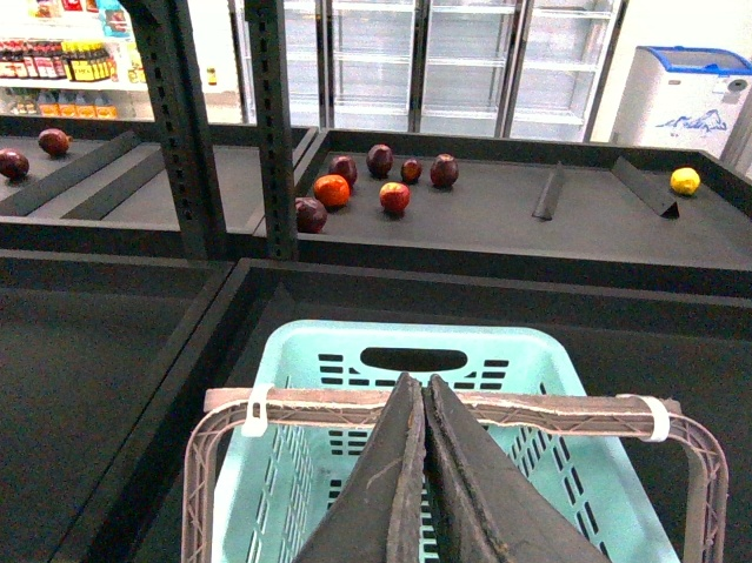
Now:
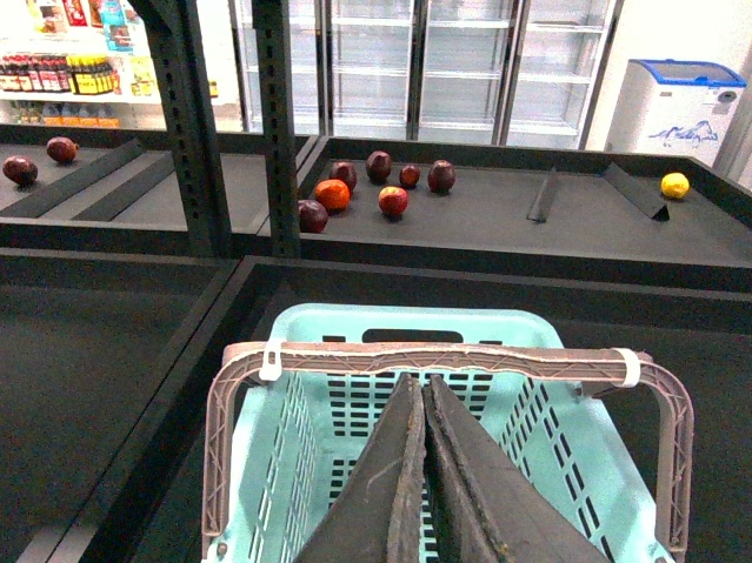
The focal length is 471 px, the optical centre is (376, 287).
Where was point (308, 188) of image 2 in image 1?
[307, 183]
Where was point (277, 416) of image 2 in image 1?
[268, 447]
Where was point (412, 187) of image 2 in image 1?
[414, 182]
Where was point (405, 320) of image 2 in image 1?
[406, 338]
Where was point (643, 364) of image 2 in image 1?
[672, 418]
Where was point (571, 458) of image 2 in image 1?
[583, 496]
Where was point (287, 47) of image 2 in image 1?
[282, 41]
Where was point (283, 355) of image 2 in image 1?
[269, 407]
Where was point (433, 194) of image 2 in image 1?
[436, 189]
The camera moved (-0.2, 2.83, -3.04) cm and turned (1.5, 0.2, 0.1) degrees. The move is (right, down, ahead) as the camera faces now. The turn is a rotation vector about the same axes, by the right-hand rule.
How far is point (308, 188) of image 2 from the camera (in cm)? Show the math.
In image 1: (307, 183)
Lens distortion: small
Corrected for the turn = (307, 183) rotated by (-1.5, -0.2, -0.1) degrees = (306, 196)
Shift in y = 196 − 188 = 8 px, too small to triangulate
Depth by eye ≈ 123.8 cm
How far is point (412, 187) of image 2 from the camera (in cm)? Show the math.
In image 1: (414, 182)
Lens distortion: small
Corrected for the turn = (414, 182) rotated by (-1.5, -0.2, -0.1) degrees = (412, 195)
Shift in y = 195 − 187 = 8 px, too small to triangulate
Depth by eye ≈ 139.2 cm
